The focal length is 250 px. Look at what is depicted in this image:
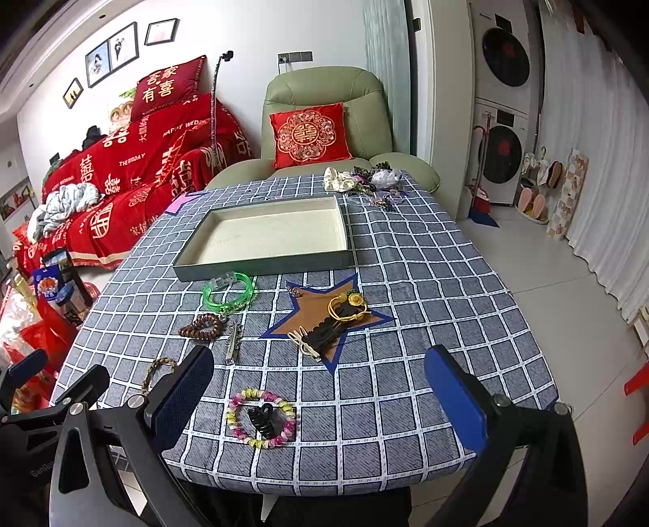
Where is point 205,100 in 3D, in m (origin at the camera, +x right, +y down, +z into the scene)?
(-0.807, -1.269, 1.323)

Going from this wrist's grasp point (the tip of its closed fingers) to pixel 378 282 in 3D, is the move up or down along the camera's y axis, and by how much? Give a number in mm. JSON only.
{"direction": "up", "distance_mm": 29}

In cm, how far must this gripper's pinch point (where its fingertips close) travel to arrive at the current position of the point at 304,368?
14.8

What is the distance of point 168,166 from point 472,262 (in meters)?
1.457

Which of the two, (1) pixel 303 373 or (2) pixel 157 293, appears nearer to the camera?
(1) pixel 303 373

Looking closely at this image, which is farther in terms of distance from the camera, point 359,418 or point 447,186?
point 447,186

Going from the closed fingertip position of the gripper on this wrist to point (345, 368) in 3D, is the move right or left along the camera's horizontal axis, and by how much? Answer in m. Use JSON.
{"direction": "right", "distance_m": 0.029}

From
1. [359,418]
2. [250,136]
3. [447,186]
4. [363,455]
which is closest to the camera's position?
[363,455]

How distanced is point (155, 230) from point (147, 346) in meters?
0.396

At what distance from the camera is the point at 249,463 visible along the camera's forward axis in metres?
0.181

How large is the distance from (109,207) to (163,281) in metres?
1.385

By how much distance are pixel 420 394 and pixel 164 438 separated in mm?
239

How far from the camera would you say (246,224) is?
1.672 feet

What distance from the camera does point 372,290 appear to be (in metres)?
0.341

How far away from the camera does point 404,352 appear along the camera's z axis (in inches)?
10.38

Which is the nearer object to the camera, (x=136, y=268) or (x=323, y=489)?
(x=323, y=489)

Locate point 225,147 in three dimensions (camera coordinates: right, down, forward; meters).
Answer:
(-0.581, -0.815, 1.340)

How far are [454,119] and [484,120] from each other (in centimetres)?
35.1

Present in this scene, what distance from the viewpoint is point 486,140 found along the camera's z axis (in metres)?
1.176

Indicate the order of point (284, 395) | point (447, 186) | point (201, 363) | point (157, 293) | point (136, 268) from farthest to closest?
point (447, 186) > point (136, 268) > point (157, 293) > point (284, 395) > point (201, 363)

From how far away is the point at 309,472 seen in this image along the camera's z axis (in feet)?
0.571

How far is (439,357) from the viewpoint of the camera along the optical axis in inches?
3.59

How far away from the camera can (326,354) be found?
27.4cm

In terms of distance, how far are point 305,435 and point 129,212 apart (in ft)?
4.969

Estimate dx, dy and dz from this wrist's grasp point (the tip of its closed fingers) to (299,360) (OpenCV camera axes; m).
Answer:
(-0.022, 0.058, 0.141)

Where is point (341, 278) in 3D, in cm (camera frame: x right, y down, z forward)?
(3.5, 0.2, 36.6)

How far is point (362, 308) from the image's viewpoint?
0.321m
